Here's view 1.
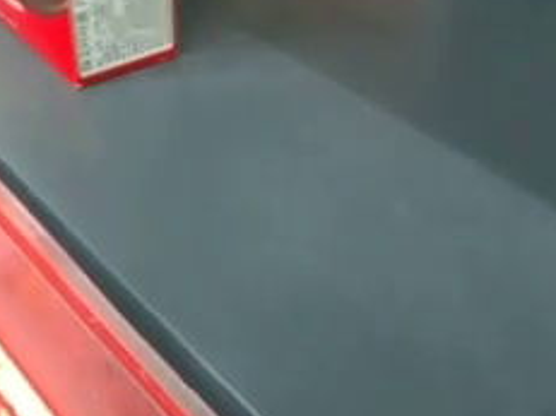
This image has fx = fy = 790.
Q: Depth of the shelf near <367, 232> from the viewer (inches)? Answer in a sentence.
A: The distance between the lens and the shelf near <367, 232> is 8.5 in.
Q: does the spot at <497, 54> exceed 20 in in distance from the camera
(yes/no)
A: no
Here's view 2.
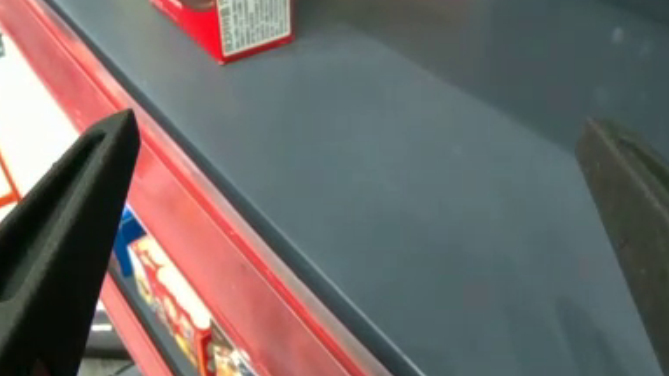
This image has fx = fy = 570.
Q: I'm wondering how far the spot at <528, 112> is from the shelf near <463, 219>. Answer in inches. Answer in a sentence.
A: Measured point to point, the shelf near <463, 219> and the spot at <528, 112> are 2.8 in apart.
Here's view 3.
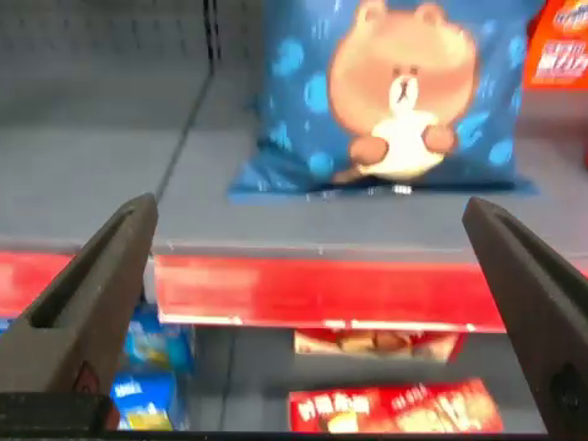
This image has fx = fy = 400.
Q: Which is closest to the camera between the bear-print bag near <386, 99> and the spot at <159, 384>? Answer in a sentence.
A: Comparing how far the bear-print bag near <386, 99> and the spot at <159, 384> are from the camera, the nearer is the bear-print bag near <386, 99>.
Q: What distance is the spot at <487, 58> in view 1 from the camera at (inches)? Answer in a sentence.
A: The distance from the camera to the spot at <487, 58> in view 1 comes out to 11.3 in.
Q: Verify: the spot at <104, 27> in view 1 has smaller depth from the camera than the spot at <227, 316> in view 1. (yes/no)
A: no
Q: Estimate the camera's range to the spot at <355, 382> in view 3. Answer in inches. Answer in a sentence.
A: The spot at <355, 382> in view 3 is at a depth of 21.6 in.
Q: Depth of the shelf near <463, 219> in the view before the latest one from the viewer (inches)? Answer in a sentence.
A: The z-distance from the camera to the shelf near <463, 219> in the view before the latest one is 7.7 in.
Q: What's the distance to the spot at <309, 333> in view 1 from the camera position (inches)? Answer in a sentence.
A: The range from the camera to the spot at <309, 333> in view 1 is 7.4 in.
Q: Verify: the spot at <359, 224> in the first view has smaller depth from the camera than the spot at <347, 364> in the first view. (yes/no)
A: no
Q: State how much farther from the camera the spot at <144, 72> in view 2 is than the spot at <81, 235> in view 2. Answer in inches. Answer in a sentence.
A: Compared with the spot at <81, 235> in view 2, the spot at <144, 72> in view 2 is farther from the lens by 6.5 in.
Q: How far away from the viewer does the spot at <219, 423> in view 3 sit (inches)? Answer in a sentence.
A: The distance from the camera to the spot at <219, 423> in view 3 comes out to 20.3 in.
